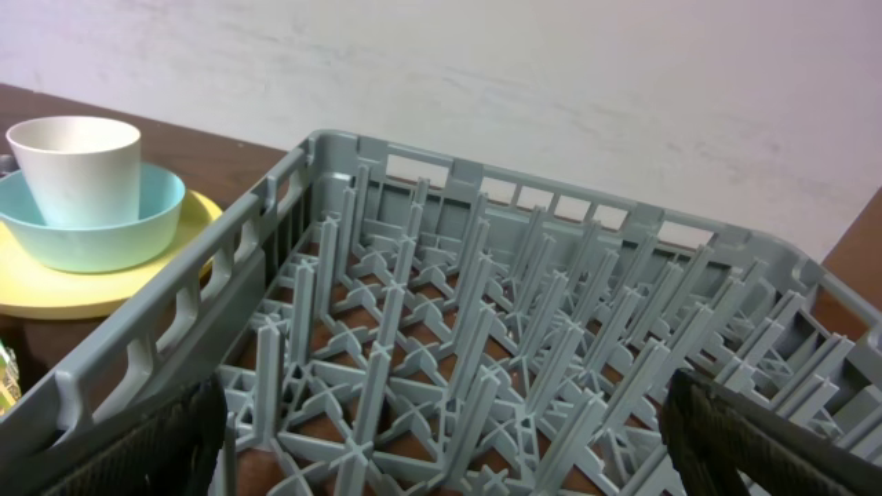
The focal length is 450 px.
Query: Someone sees this photo directly on a screen. Which half, right or left, should they look at to find the small white cup at column 93, row 188?
Result: Left.
Query: If this photo were flipped horizontally, which side would the round yellow plate at column 44, row 294 be on, left or right?
Result: Right.
Query: If someone blew on the small white cup at column 93, row 188 from the side facing the middle of the photo, which way would it drift in the image, left or right?
Result: Left.
